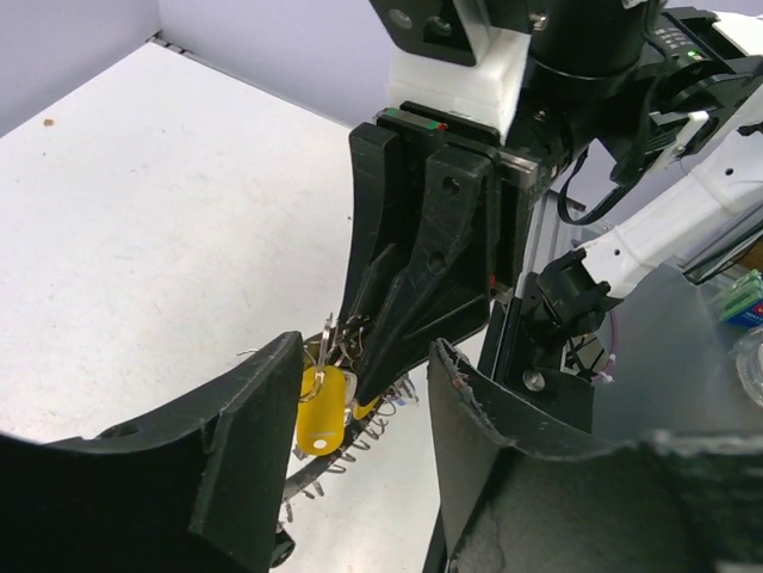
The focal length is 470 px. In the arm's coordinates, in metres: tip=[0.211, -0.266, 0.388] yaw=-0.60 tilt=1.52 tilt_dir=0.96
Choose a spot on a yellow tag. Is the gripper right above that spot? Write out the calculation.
Yellow tag: at (318, 414)
Where the gripper would land: (328, 430)
Gap right in the image ~ -0.006 m
Gap up in the image ~ 0.005 m
Image right, in the arm's axes = (cos(yaw), sin(yaw)) = (cos(-0.60), sin(-0.60)) = (0.825, -0.565)
Image up, in the arm's axes = (-sin(yaw), cos(yaw)) = (0.565, 0.825)
Move = gap right * image right + gap up * image up = -0.006 * (0.825, -0.565) + 0.005 * (0.565, 0.825) = (-0.002, 0.008) m
Target = tip + move = (0.211, -0.266) + (-0.002, 0.008) = (0.209, -0.258) m
Distance to move = sqrt((-0.002)**2 + 0.008**2) = 0.008 m
Lined up (within 0.02 m)? 0.008 < 0.02, so yes
